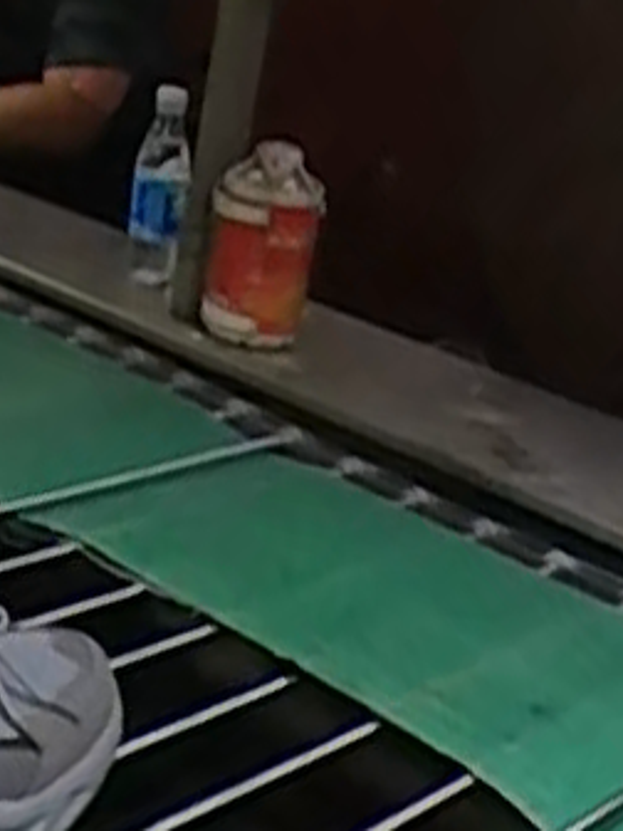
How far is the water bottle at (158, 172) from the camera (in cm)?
150.0
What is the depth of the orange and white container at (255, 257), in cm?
138.1
